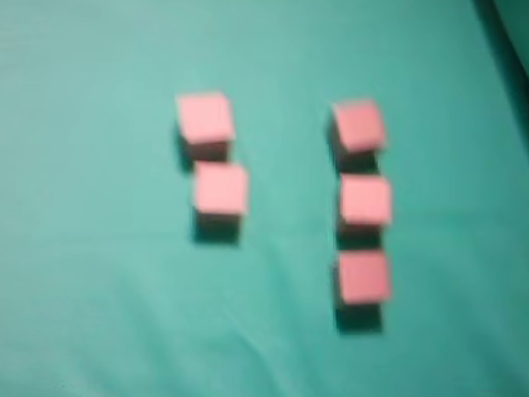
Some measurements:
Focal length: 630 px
* **camera range to the square-set pink cube at 363,268:** 0.399 meters
* **the square-set pink cube at 363,268 - width:** 0.033 meters
